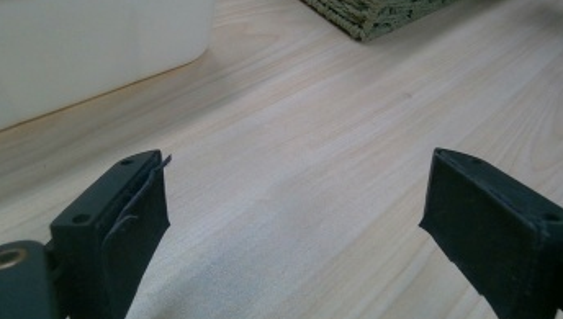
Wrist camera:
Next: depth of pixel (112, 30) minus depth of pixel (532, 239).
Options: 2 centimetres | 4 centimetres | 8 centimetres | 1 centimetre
8 centimetres
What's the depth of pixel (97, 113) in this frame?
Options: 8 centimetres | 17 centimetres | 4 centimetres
17 centimetres
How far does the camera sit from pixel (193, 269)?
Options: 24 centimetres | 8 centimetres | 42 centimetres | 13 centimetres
13 centimetres
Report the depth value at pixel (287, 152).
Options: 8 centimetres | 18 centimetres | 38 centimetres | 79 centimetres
18 centimetres
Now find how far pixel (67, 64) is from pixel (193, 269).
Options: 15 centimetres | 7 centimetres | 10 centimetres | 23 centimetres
10 centimetres
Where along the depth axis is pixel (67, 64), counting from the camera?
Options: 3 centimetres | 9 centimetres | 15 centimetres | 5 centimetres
15 centimetres
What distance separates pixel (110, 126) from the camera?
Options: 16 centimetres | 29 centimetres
16 centimetres
